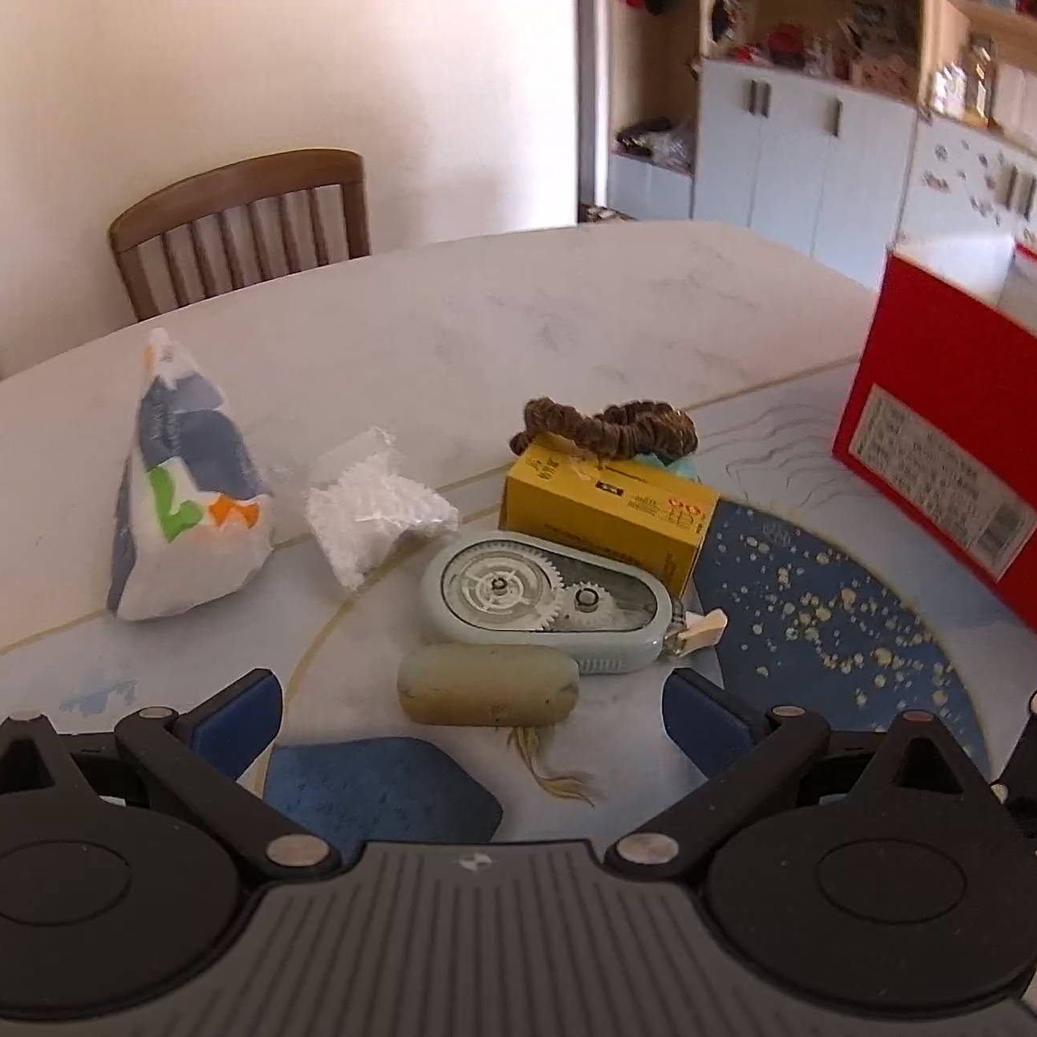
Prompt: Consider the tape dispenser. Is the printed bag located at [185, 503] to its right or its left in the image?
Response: Left.

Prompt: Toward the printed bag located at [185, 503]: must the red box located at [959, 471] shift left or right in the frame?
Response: Left.

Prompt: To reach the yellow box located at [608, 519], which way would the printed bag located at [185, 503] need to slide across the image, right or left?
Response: Right.

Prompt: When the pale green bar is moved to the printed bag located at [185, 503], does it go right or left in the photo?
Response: Left.

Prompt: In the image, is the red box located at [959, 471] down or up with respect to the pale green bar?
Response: Up.

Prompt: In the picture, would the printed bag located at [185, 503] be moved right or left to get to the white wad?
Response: Right.

